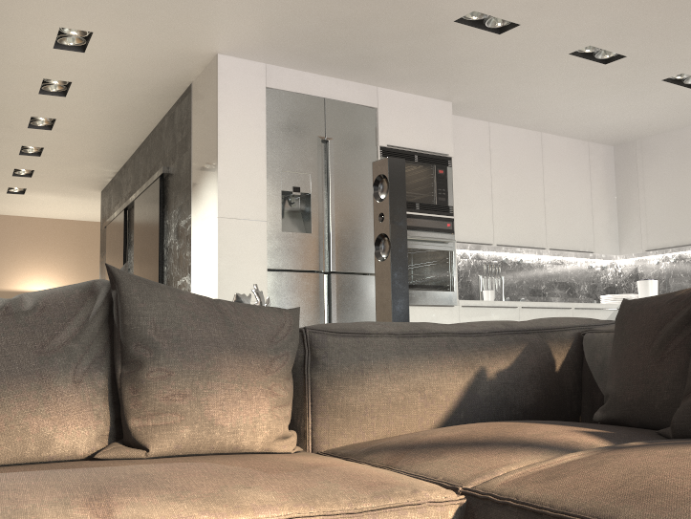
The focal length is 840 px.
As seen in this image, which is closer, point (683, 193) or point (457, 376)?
point (457, 376)

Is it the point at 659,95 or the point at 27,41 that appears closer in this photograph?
the point at 27,41

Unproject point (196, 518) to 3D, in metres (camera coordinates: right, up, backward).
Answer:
(-0.21, -0.36, -1.18)

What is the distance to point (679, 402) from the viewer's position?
1.71m

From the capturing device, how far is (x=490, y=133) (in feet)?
22.5

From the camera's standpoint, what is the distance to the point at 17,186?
9.23 metres

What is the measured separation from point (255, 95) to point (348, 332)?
3.56 meters

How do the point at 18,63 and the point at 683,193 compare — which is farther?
the point at 683,193

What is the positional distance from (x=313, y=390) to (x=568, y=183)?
225 inches

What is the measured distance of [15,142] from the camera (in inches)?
292

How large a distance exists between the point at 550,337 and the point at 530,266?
520cm

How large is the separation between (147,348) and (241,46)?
3.82 m

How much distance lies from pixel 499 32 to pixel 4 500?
4367 mm

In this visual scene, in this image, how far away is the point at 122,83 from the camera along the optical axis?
5861mm

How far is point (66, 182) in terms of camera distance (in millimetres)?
9024

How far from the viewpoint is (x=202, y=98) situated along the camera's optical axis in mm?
5595

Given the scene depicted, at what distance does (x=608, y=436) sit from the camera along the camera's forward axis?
1.60 metres

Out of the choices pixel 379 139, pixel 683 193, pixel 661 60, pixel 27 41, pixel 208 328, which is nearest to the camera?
pixel 208 328

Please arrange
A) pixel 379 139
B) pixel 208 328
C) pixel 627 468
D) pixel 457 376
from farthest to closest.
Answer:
pixel 379 139
pixel 457 376
pixel 208 328
pixel 627 468

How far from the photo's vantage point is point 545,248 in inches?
277

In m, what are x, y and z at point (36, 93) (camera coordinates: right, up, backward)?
(-2.16, 1.17, -6.06)

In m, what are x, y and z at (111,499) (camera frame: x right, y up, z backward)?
(-0.34, -0.35, -1.24)

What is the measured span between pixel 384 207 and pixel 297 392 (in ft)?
3.06
